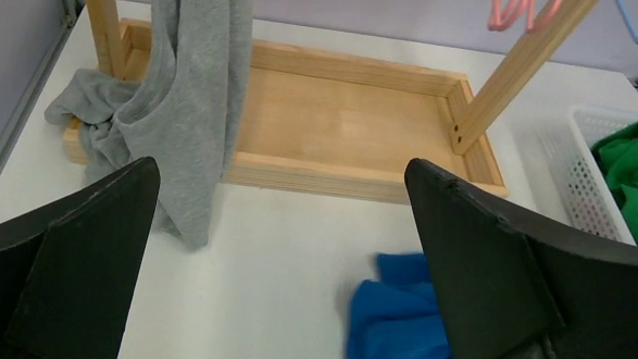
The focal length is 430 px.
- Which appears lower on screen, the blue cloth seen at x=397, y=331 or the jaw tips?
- The blue cloth seen at x=397, y=331
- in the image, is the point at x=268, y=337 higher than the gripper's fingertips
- No
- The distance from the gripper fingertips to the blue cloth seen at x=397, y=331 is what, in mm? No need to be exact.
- Around 331 mm
